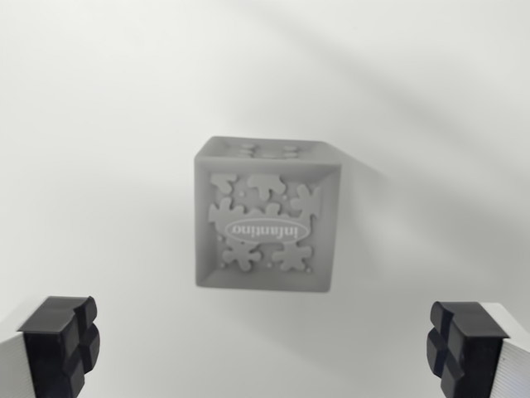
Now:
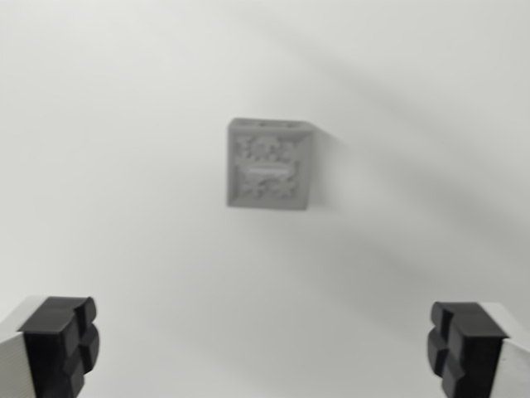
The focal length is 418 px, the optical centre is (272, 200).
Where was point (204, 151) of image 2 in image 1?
[168, 187]
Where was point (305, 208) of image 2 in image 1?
[327, 289]
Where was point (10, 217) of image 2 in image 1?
out of view
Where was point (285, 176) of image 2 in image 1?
[293, 237]
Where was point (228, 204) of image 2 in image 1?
[199, 283]
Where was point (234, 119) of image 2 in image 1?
[209, 142]
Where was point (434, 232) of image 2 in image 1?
[511, 303]
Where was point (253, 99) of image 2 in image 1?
[241, 109]
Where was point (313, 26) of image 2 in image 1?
out of view
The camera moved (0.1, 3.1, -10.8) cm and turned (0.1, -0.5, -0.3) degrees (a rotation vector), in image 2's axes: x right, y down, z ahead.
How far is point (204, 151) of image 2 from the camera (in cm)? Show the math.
Same point in image 1: (168, 187)
Lens distortion: small
With the camera's turn undone = (168, 187) rotated by (-0.1, 0.5, 0.3) degrees = (172, 187)
Parallax in y = 187 − 151 = 36 px
Pixels from centre = 187 − 200 = -13 px
Depth = (focal length × move down − pixels from centre × move ahead) ÷ parallax = (418 × 3.1 − (-13) × (-10.8)) ÷ 36 = (1295.8 − 140.4) ÷ 36 = 1155.4 ÷ 36 = 32.1 cm
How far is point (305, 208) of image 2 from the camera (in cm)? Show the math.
Same point in image 1: (327, 289)
Lens distortion: small
With the camera's turn undone = (327, 289) rotated by (-0.1, 0.5, 0.3) degrees = (330, 290)
Parallax in y = 290 − 208 = 82 px
Pixels from centre = 290 − 200 = 90 px
Depth = (focal length × move down − pixels from centre × move ahead) ÷ parallax = (418 × 3.1 − 90 × (-10.8)) ÷ 82 = (1295.8 − (-972)) ÷ 82 = 2267.8 ÷ 82 = 27.7 cm
